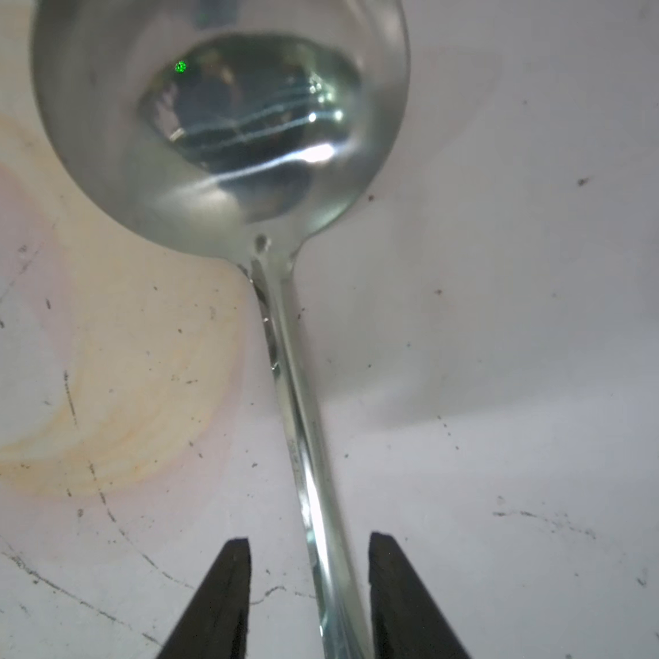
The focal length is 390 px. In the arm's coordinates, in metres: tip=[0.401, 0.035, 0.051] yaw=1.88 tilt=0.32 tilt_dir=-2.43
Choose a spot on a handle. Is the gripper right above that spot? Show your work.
Handle: pixel (347, 645)
Where the gripper would land: (321, 483)
Gap right in the picture ≈ 0.010 m
Gap up in the picture ≈ -0.061 m
Picture right, in the arm's axes = (cos(yaw), sin(yaw)) = (cos(1.88), sin(1.88)) = (-0.304, 0.953)
Picture up, in the arm's axes = (-sin(yaw), cos(yaw)) = (-0.953, -0.304)
Move = gap right · picture right + gap up · picture up = 0.010 · (-0.304, 0.953) + (-0.061) · (-0.953, -0.304) = (0.055, 0.028) m
Target = tip + move = (0.401, 0.035) + (0.055, 0.028) = (0.456, 0.063) m
Distance to move = √(0.055² + 0.028²) = 0.062 m
Lined up (within 0.02 m)? 0.062 ≥ 0.02, so no
